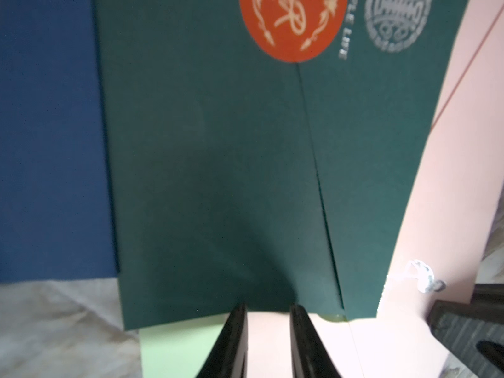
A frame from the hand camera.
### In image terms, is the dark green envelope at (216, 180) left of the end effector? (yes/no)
Yes

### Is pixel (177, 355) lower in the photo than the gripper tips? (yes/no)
Yes

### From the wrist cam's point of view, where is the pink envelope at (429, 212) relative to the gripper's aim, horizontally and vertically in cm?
Right 8.2 centimeters, up 3.1 centimeters

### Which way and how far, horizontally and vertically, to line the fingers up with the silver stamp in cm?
Right 4.6 centimeters, up 10.6 centimeters

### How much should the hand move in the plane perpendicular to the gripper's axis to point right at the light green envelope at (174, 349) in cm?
Left 4.3 centimeters, down 1.3 centimeters

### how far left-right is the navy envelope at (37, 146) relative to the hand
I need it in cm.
Left 6.5 centimeters

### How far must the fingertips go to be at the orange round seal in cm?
10.4 centimeters

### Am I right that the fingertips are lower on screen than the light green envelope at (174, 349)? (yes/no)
No

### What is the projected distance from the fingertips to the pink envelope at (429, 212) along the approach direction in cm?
3.1 centimeters

